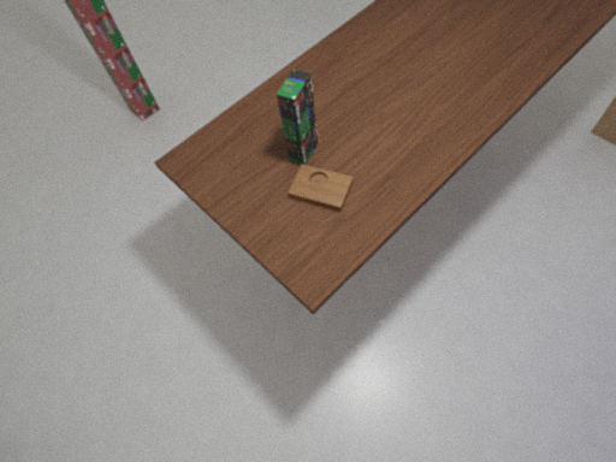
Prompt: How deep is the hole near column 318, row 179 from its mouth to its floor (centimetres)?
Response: 1.3

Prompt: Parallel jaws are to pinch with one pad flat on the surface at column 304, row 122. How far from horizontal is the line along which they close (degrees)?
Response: 0

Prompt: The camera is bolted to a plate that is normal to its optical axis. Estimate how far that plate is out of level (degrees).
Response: 30

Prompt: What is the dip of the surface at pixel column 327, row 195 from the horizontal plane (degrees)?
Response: 0

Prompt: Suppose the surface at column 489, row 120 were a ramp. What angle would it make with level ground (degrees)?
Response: 0

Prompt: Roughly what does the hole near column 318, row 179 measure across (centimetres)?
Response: 5.0

